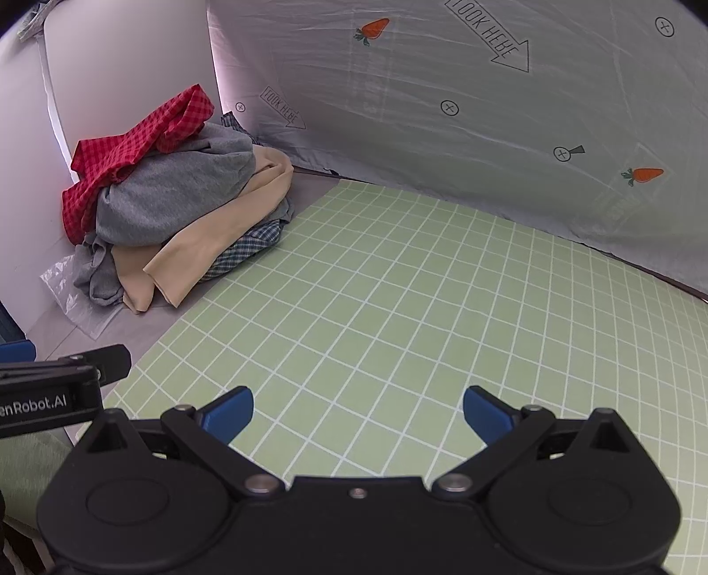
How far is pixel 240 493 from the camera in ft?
0.171

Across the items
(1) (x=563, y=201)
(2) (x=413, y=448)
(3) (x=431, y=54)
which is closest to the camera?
(2) (x=413, y=448)

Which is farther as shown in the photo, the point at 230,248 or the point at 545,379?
the point at 230,248

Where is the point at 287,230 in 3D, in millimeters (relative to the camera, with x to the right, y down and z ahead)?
(-122, -127, 527)

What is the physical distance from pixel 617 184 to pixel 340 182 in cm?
52.2

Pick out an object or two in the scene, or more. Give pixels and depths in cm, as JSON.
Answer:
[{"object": "green grid mat", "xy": [421, 310], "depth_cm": 39.3}, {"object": "printed grey backdrop", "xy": [443, 133], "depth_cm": 46.6}]

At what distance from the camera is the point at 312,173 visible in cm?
69.5

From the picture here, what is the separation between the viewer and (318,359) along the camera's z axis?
34.7cm

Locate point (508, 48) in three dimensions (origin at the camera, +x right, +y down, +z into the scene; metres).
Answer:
(0.187, -0.331, 0.295)

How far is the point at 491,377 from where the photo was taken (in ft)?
1.056

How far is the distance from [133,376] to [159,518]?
0.385 meters

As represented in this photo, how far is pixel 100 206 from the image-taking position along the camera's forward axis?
1.110ft

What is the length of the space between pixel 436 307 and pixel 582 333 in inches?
7.83

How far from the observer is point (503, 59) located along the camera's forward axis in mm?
312

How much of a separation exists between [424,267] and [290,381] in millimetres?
237

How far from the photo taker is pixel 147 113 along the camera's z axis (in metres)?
0.469

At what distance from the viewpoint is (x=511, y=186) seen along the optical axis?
0.483 m

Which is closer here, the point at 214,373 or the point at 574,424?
the point at 574,424
